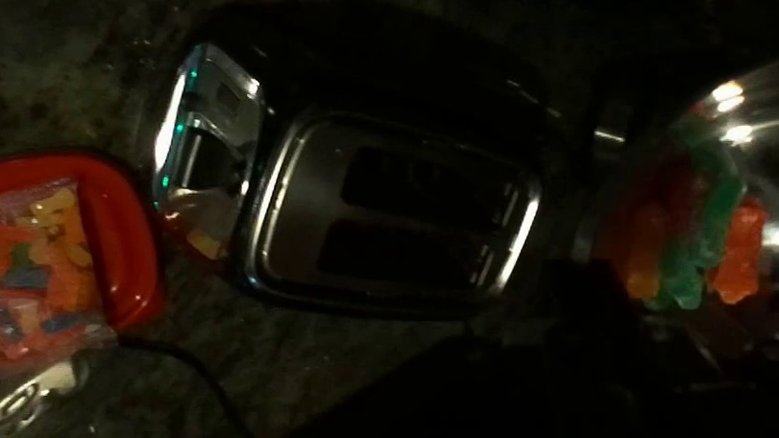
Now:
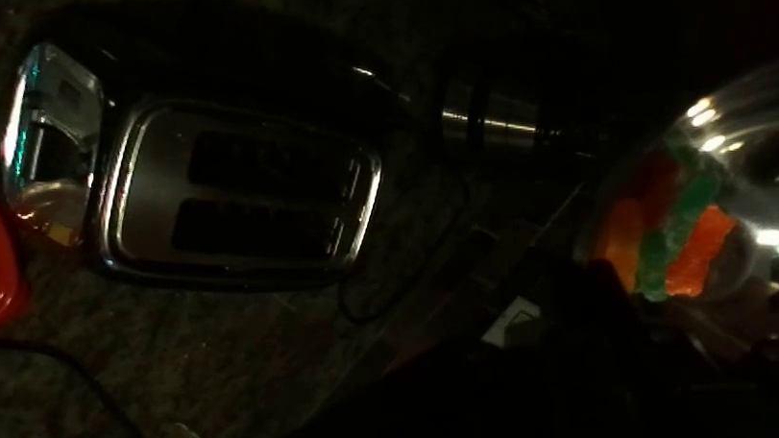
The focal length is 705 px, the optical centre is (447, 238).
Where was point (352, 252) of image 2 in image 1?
[499, 284]
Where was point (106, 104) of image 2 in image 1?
[266, 112]
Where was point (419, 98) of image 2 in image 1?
[570, 115]
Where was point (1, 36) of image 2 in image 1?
[164, 34]
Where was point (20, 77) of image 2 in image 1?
[179, 76]
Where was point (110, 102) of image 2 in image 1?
[270, 110]
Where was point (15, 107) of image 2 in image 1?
[172, 107]
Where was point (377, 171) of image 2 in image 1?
[535, 198]
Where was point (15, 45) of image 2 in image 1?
[177, 43]
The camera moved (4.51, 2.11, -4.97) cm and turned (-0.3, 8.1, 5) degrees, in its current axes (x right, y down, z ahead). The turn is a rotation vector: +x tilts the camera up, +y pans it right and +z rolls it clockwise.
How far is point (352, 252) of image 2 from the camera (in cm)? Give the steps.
Match in image 1: (499, 284)
Lens distortion: small
With the camera's turn undone = (499, 284) rotated by (0.3, -8.1, -5) degrees = (403, 280)
Parallax in x = 403 - 352 = 51 px
Pixels from centre = 403 - 447 = -44 px
Depth = (focal length * move right - pixels from centre * move ahead) / parallax = (705 * 4.51 - (-44) * (-4.97)) / 51 = (3179.55 - 218.68) / 51 = 2960.87 / 51 = 58.1 cm
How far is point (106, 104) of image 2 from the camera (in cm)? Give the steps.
Match in image 1: (266, 112)
Lens distortion: small
With the camera's turn undone = (266, 112) rotated by (0.3, -8.1, -5) degrees = (144, 123)
Parallax in x = 144 - 106 = 38 px
Pixels from centre = 144 - 447 = -303 px
Depth = (focal length * move right - pixels from centre * move ahead) / parallax = (705 * 4.51 - (-303) * (-4.97)) / 38 = (3179.55 - 1505.91) / 38 = 1673.64 / 38 = 44.0 cm
